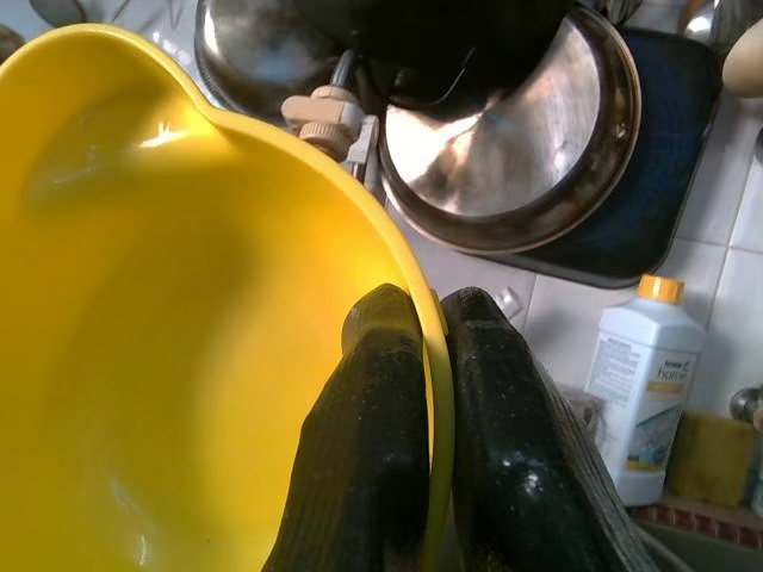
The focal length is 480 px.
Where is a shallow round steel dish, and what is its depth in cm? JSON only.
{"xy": [496, 172], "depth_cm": 47.4}
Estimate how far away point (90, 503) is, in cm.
14.2
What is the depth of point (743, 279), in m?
0.52
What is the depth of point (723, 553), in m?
0.46
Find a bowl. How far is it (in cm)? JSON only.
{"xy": [128, 179], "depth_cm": 13.2}
